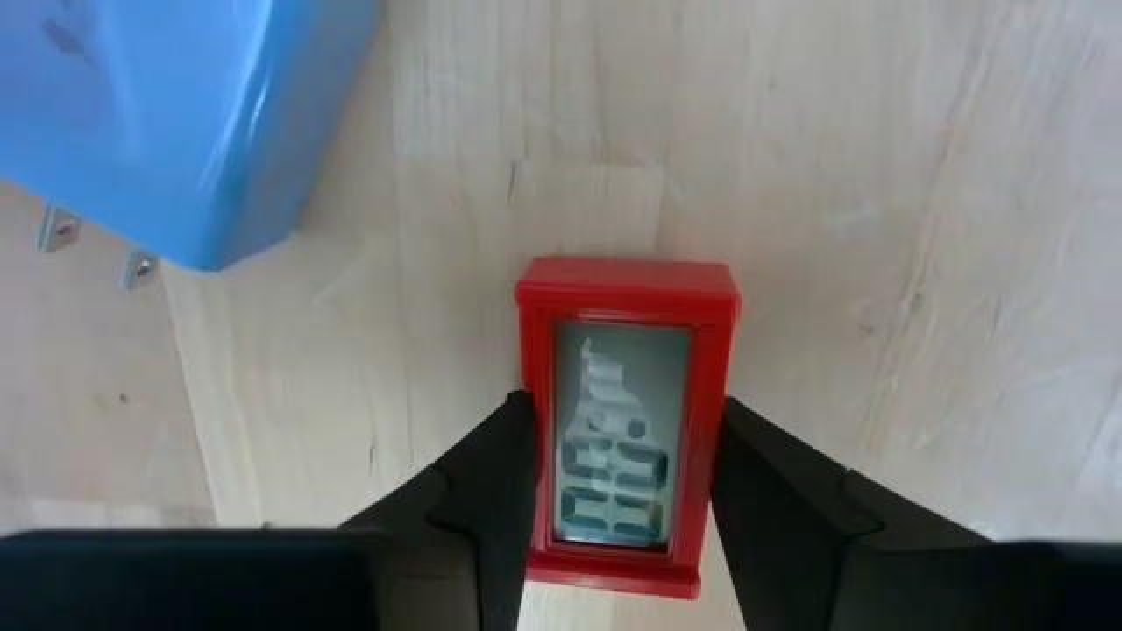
If you flipped this picture across its horizontal axis, on which side of the blue block @ (172, 95) would the red clock be: left or right?
Answer: Right
Cropping away the lower part of the picture bit by bit, which of the blue block @ (172, 95) or the red clock is the last to remain?
Answer: The blue block
If a divider were set up midway between the grey display and the blue block @ (172, 95), which compartment would the grey display end up in, from the camera's view: right or left?
Answer: Right
